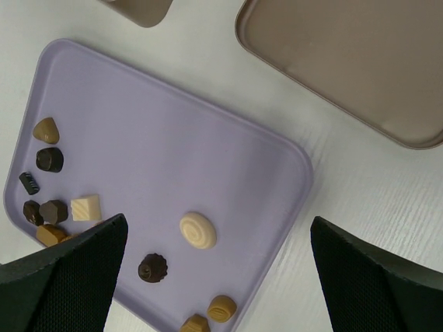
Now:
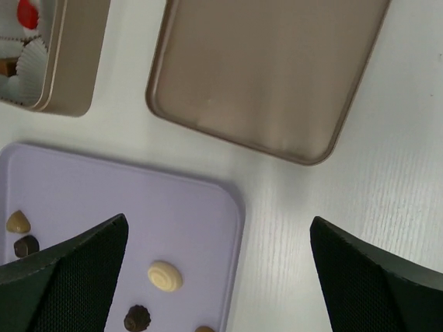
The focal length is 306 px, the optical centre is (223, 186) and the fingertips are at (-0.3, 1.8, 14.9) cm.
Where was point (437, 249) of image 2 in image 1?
out of view
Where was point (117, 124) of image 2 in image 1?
[192, 45]
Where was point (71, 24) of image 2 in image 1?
out of view
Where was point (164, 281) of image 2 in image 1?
[197, 236]
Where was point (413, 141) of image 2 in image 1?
out of view
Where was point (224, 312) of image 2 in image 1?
[256, 286]
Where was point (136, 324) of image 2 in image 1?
[152, 273]
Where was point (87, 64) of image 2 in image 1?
out of view
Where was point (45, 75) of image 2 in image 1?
out of view
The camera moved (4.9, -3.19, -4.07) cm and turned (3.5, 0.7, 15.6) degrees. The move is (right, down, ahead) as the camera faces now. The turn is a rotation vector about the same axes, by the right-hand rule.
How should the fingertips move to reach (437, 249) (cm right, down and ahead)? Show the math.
In image 1: out of view, so can't triangulate
Estimated depth ≈ 24.7 cm
Right of the camera ≈ 17.5 cm
Down from the camera ≈ 5.2 cm
Offset = (right, down, depth) - fingertips = (17.5, 5.2, 24.7) - (-0.3, 1.8, 14.9) = (17.8, 3.4, 9.8) cm
Between the fingers? no
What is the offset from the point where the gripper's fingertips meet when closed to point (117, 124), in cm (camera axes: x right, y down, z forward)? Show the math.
In image 1: (192, 45)
Lens distortion: small
Without the rotation = (192, 45) rotated by (-3.5, -0.7, -15.6) degrees = (156, 80)
Shift in y = 80 - 124 = -44 px
Pixels from centre = 80 - 186 = -106 px
Depth = (focal length × move down - pixels from centre × move ahead) / shift = (306 × (-3.19) - (-106) × (-4.07)) / (-44) = (-976.14 - 431.42) / (-44) = -1407.56 / (-44) = 32.0 cm
Right of the camera = (x - centre x) × depth / focal length = (117 - 223) × 32.0 / 306 = -11.1 cm
Down from the camera = (y - centre y) × depth / focal length = (124 - 186) × 32.0 / 306 = -6.5 cm
Offset = (right, down, depth) - fingertips = (-11.1, -6.5, 32.0) - (-0.3, 1.8, 14.9) = (-10.8, -8.3, 17.1) cm
Between the fingers? no
